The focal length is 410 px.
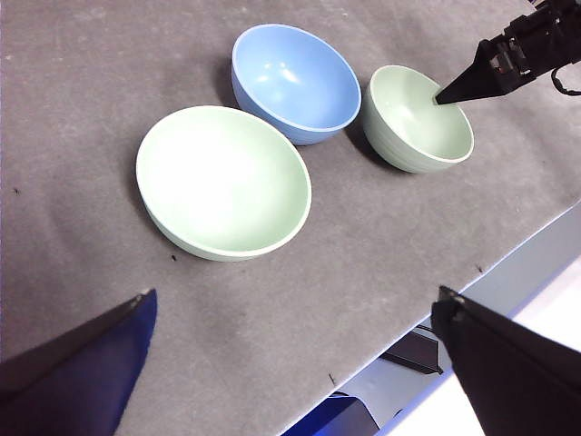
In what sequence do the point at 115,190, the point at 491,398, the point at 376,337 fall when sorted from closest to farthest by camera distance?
the point at 491,398 → the point at 115,190 → the point at 376,337

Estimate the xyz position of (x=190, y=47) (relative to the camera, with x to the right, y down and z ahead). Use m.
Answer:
(-0.119, -0.190, 0.459)

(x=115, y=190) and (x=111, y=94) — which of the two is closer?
(x=115, y=190)

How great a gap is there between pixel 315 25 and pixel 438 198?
29.0 centimetres

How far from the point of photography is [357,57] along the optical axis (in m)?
0.57

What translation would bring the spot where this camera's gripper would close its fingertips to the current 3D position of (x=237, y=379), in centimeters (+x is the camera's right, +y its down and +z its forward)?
(-4.5, 9.4, 17.8)

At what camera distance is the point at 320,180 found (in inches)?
17.24

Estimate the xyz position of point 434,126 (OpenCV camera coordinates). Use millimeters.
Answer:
(171, -115, 516)

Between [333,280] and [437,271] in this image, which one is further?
[437,271]

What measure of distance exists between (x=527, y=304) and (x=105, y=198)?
448 mm

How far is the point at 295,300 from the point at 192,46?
0.998 feet

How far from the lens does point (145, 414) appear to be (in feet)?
0.90

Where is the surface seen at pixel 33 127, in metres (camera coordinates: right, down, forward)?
(-0.220, -0.076, 0.345)

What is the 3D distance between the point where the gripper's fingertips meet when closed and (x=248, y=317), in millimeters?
215

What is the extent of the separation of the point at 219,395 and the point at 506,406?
0.836 feet

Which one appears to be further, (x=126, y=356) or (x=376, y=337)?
(x=376, y=337)

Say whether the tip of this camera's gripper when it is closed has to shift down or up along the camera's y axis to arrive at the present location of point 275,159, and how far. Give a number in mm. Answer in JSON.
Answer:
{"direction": "up", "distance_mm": 81}

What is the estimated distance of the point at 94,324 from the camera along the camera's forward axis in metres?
0.09

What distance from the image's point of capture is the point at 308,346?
0.34 meters

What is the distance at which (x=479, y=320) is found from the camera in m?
0.10

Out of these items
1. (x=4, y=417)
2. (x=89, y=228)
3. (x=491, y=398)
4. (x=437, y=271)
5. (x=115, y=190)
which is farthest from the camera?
(x=437, y=271)

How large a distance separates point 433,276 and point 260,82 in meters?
0.28

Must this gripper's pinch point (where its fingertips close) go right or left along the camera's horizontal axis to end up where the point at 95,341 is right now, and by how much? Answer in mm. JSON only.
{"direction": "left", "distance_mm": 41}

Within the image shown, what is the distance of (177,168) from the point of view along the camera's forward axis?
1.157 ft

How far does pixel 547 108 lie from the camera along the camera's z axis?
69.9 cm

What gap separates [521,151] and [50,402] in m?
0.66

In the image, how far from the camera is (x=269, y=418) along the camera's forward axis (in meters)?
0.31
